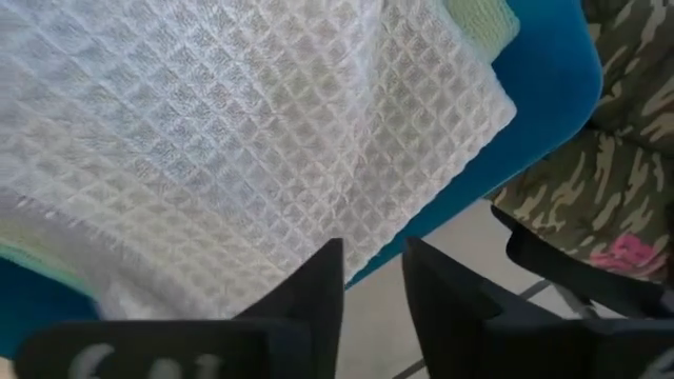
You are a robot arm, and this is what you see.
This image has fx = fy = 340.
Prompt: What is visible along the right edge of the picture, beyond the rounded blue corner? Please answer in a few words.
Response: Camouflage-patterned fabric

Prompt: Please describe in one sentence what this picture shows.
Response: A white waffle-textured cloth lies over a pale yellow-green cloth on a blue surface with a rounded corner, with a black gripper in the foreground and camouflage-patterned fabric to the right.

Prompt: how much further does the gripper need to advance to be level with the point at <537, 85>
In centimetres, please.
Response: About 4.3 centimetres

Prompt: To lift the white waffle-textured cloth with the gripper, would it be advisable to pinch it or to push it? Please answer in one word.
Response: Pinch

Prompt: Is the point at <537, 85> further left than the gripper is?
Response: No

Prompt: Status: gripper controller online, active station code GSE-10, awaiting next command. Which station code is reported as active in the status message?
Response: The active station code is GSE-10.

